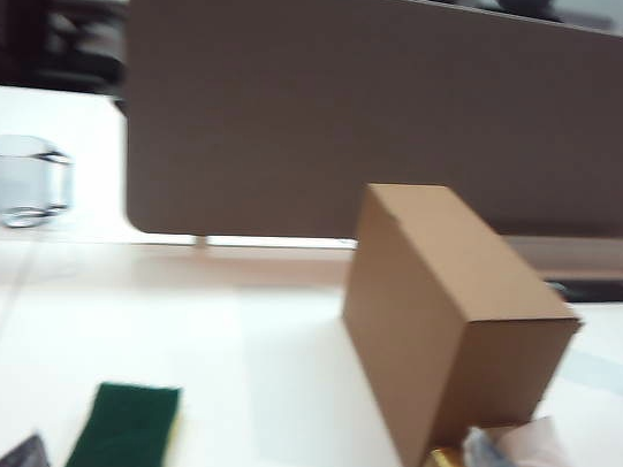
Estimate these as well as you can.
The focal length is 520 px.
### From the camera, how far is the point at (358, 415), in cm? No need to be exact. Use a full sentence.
Along the camera's viewing axis, the point at (358, 415) is 49 cm out.

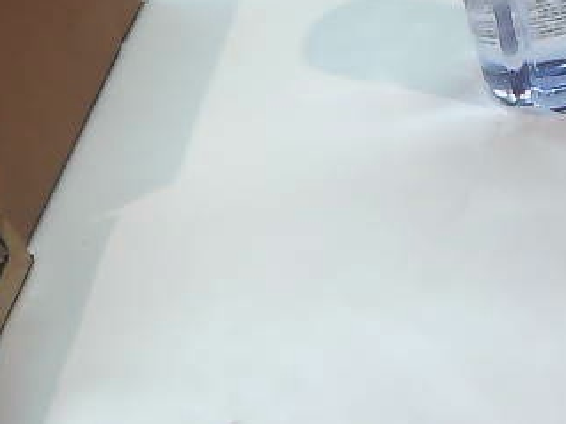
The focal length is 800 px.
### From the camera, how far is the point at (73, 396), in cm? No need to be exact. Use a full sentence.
Along the camera's viewing axis, the point at (73, 396) is 35 cm out.

